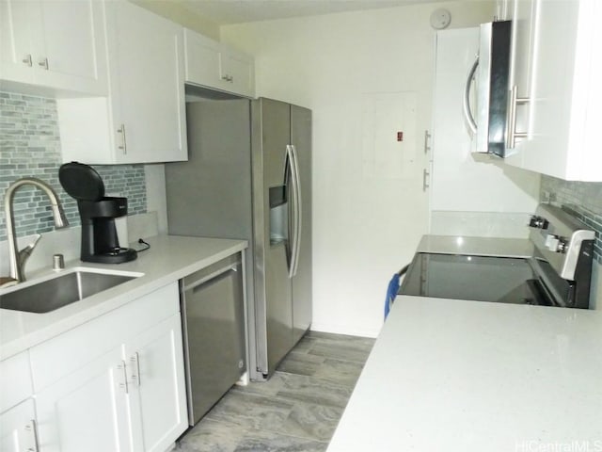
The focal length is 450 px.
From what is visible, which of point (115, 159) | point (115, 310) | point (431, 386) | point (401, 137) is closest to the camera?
point (431, 386)

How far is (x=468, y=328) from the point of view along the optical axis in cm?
124

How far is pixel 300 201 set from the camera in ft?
9.86

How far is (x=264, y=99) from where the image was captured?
8.32 ft

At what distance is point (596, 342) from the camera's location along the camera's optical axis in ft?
3.69

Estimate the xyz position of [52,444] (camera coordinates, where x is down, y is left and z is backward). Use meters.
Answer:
(0.69, 0.78, -1.41)

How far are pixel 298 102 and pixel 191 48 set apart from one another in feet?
3.27

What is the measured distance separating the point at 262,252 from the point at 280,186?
462mm

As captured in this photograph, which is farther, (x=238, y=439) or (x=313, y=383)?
(x=313, y=383)

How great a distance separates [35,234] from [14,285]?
31 cm

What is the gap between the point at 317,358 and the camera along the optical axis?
3.14 meters

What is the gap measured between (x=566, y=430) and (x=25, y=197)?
207 cm

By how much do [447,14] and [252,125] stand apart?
4.95 ft

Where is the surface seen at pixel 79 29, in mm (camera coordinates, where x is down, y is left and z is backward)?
(-804, 908, -1832)

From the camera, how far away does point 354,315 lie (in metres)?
3.48

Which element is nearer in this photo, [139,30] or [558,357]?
[558,357]

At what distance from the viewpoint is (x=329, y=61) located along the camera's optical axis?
10.7 feet

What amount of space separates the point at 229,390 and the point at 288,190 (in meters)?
1.29

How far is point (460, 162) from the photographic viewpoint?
2.39 metres

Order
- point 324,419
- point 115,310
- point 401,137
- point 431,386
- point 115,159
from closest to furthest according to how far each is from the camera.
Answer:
point 431,386, point 115,310, point 115,159, point 324,419, point 401,137

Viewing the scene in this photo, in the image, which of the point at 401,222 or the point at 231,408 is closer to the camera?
the point at 231,408

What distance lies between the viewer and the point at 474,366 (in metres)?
1.00

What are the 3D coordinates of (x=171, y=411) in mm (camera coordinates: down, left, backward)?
(847, 590, -2037)
